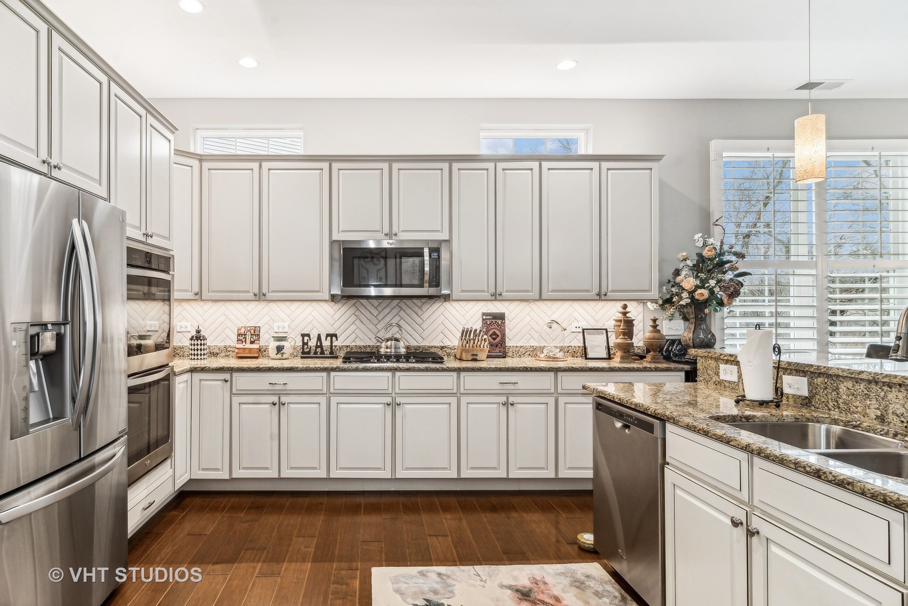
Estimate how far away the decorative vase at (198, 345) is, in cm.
361.0
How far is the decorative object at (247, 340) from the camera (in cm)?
367.0
